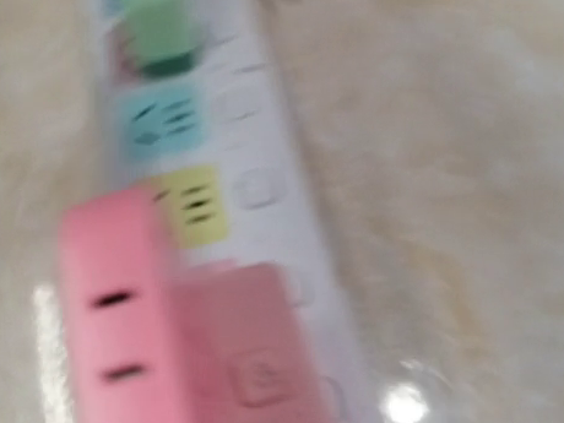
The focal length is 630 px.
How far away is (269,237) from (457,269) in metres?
0.082

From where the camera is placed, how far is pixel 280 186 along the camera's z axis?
0.783ft

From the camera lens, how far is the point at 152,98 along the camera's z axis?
10.20 inches

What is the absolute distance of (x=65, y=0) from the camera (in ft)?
1.079

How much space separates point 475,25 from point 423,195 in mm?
108

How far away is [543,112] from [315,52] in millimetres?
115

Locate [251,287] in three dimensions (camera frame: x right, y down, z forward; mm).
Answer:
(-8, 19, 157)

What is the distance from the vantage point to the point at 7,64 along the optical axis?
12.18 inches

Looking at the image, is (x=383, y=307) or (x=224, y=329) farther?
(x=383, y=307)

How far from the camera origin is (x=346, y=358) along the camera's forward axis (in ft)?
0.690

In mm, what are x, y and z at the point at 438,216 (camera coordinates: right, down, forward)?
(67, 2, 265)

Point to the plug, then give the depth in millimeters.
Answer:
(173,362), 94 millimeters

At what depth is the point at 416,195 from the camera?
10.60 inches

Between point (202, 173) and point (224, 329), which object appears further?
point (202, 173)

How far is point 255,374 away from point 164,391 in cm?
5.7

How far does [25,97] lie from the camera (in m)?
0.299

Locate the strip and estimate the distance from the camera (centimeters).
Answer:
(259, 141), 24.8 centimeters

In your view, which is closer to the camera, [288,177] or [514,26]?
[288,177]

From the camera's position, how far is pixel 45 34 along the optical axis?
318 millimetres
